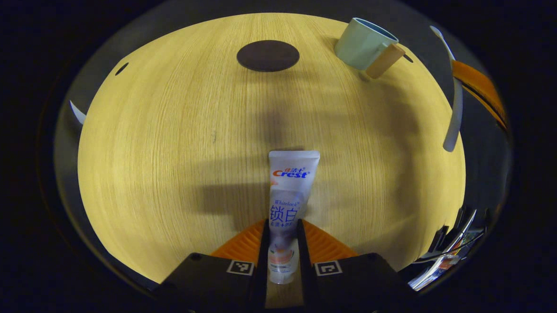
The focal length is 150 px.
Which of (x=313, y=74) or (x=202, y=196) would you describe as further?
(x=313, y=74)

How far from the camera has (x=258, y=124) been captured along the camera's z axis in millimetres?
152

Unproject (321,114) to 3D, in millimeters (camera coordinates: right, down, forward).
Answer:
(49, -54, 160)

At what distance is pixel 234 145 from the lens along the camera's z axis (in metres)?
0.15

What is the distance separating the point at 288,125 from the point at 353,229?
15.7 centimetres

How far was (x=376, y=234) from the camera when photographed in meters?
0.15

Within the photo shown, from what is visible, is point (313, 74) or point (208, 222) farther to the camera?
point (313, 74)

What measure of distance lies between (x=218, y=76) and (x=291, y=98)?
0.10 m

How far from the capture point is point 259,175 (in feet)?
0.48

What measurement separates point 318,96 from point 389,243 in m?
0.26

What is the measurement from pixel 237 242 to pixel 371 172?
16.2cm

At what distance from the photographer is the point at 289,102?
15.9 centimetres

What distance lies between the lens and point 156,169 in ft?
0.45

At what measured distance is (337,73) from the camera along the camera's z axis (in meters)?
0.17

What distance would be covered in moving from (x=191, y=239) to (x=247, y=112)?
0.576ft

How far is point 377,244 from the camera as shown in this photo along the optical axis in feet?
0.47

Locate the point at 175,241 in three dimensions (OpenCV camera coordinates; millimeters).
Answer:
(-126, 116, 125)

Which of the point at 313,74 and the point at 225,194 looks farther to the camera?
the point at 313,74

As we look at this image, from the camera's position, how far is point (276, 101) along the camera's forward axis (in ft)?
0.52

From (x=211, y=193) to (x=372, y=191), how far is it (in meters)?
0.18

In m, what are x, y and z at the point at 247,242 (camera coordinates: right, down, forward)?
(-0.022, 0.068, 0.090)
